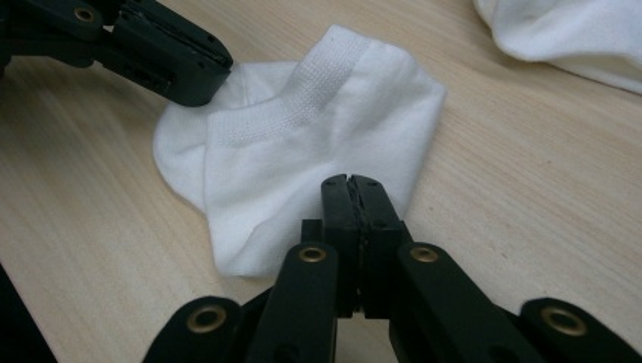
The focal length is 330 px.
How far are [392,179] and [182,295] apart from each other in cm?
8.0

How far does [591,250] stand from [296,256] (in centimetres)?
10.1

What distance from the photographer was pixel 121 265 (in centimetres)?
11.8

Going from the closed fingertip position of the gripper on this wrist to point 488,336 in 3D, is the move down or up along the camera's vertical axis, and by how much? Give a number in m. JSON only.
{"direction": "down", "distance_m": 0.016}

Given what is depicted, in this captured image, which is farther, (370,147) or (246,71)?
(246,71)

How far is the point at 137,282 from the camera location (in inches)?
4.51

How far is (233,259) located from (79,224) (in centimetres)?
7.3

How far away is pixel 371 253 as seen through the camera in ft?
0.24

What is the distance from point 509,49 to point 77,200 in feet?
0.60

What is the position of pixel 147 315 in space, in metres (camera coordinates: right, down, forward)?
(-0.058, 0.045, 0.109)

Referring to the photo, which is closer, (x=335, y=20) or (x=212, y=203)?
(x=212, y=203)

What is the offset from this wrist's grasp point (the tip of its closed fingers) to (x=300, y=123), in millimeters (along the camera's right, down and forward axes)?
(-16, -26, 1)

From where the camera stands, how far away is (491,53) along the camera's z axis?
0.475 ft

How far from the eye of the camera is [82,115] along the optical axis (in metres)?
0.15

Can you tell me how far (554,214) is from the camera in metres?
0.11

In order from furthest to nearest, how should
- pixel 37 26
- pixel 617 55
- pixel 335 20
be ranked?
pixel 335 20 > pixel 617 55 > pixel 37 26

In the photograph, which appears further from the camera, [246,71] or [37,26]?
[246,71]

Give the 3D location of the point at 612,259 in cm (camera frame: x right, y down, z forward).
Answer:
(9.4, 2.5, 10.5)

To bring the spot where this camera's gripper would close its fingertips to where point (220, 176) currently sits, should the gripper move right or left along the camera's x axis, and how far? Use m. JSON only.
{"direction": "left", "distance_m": 0.044}

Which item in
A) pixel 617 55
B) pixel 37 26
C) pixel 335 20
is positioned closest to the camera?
pixel 37 26

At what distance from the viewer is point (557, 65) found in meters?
0.14

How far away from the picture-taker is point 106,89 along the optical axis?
15.5 cm

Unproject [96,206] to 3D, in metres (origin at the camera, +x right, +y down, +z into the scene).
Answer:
(-0.088, 0.010, 0.129)

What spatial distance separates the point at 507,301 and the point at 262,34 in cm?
15.3

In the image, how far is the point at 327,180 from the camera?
9.2 centimetres

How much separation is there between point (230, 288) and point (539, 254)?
0.10m

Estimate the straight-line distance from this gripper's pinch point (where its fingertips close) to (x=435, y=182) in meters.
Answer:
0.04
